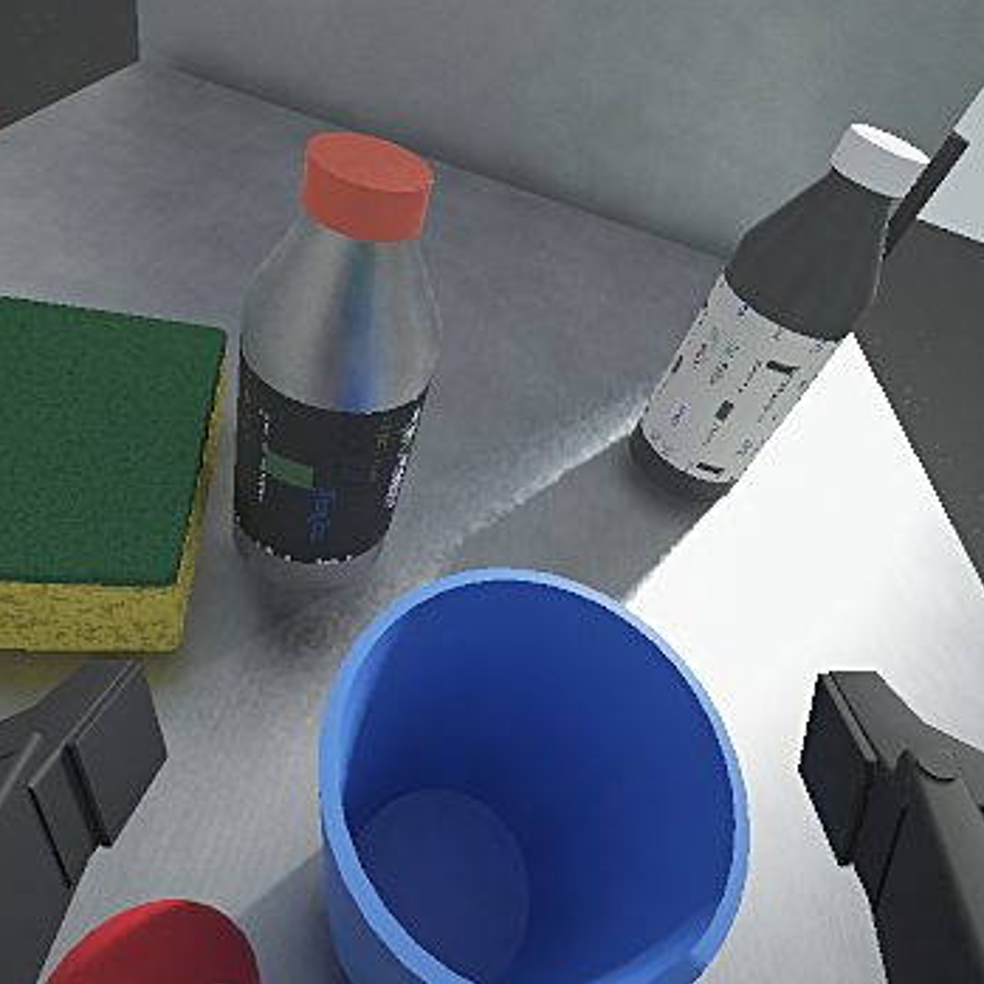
Please report the distance between the lens and the cup. (Unit: centimetres) Number only.
19.3

Which direction and how far sideways to align the fingertips with the cup? (Unit: centimetres) Number only. Use signs: + is right.
+0.8

if the hand moves 14 centimetres straight ahead, does it still fall short of the sponge at (46, 489)
(Y/N)
N.

What is the depth gap between the gripper fingertips and point (551, 632), along the approach direction only? (Unit: centimetres) Number only.
4.6

